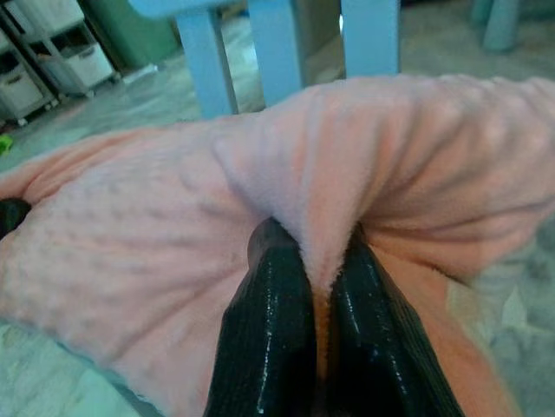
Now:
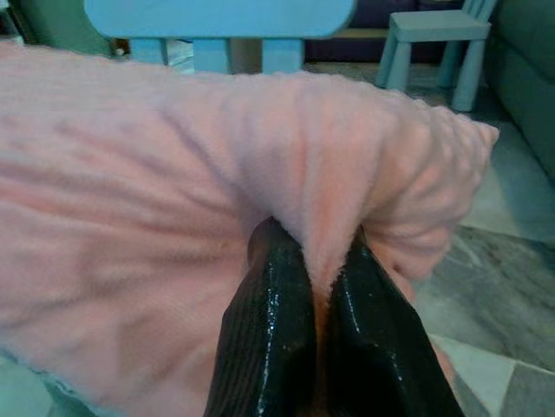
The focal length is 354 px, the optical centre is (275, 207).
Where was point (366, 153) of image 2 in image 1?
moved
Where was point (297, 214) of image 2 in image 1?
moved
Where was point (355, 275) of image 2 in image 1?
on the gripper
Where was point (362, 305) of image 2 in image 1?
on the gripper
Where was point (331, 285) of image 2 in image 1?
on the gripper
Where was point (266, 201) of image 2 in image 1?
moved
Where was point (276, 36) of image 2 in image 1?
out of view
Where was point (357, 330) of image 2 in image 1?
on the gripper
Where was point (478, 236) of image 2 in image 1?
out of view
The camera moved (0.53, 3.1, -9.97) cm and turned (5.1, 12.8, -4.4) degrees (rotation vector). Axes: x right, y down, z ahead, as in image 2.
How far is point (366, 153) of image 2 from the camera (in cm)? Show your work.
Same point in image 1: it moved, so can't triangulate
Depth by eye: about 8.0 cm
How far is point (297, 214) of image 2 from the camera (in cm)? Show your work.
Same point in image 1: it moved, so can't triangulate
Depth by eye: about 7.6 cm
